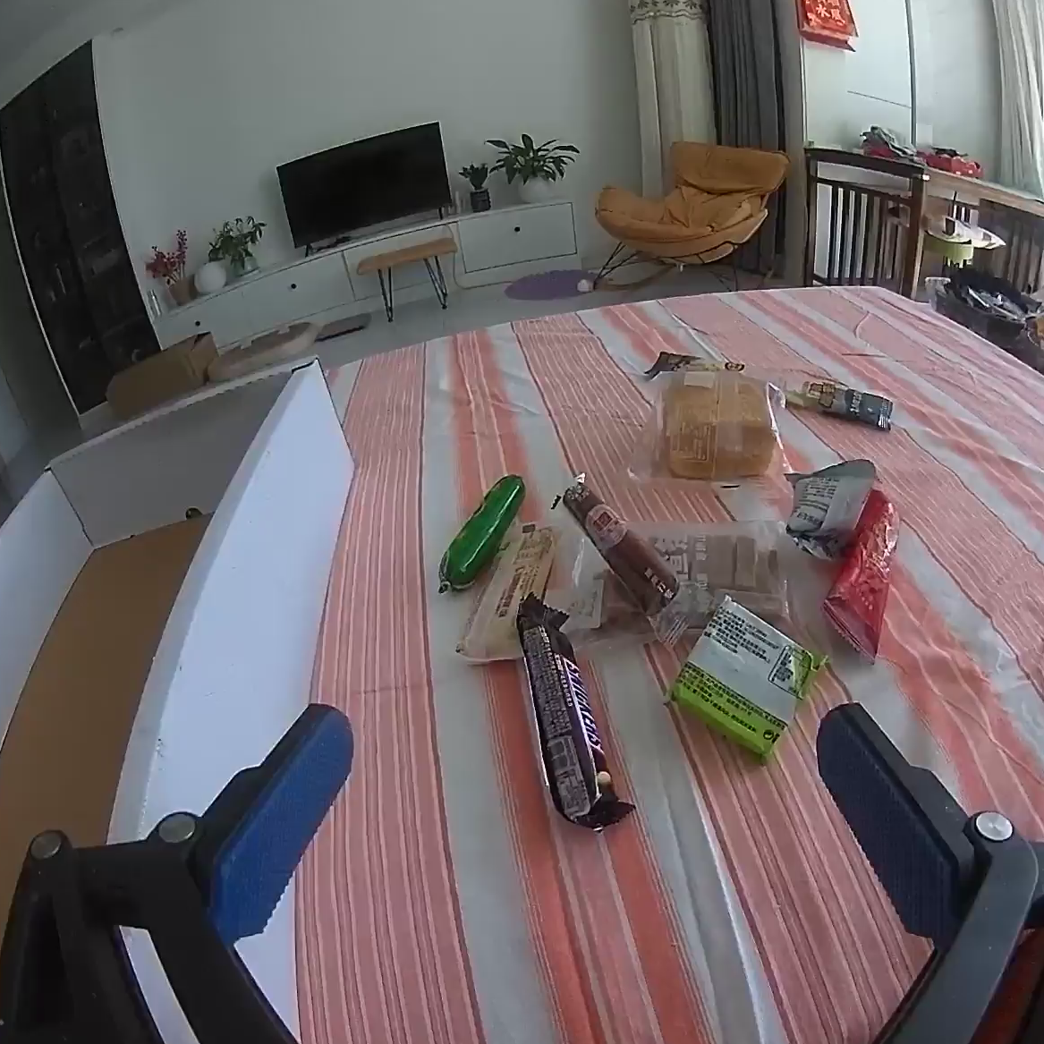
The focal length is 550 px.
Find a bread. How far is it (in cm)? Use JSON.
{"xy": [719, 432], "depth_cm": 33.1}
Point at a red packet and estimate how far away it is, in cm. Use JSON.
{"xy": [853, 606], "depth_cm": 24.7}
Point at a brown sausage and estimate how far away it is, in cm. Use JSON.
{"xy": [645, 573], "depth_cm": 25.7}
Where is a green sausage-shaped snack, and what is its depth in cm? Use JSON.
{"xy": [476, 545], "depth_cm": 31.1}
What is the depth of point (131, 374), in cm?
203.1
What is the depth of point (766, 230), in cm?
224.3
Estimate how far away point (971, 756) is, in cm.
19.5
